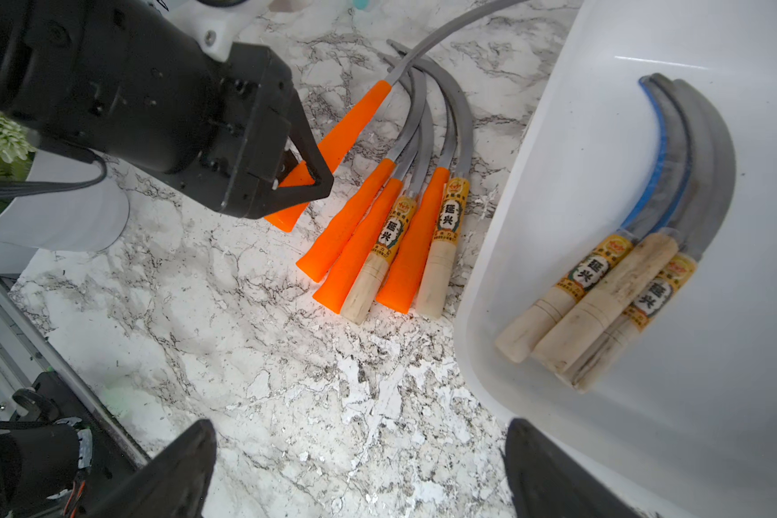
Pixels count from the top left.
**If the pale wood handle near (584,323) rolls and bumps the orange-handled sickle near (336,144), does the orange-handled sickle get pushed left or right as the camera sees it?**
Left.

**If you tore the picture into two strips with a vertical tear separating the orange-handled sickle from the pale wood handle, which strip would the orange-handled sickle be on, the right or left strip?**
Left.

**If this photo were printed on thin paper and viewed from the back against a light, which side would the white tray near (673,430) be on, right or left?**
Left.

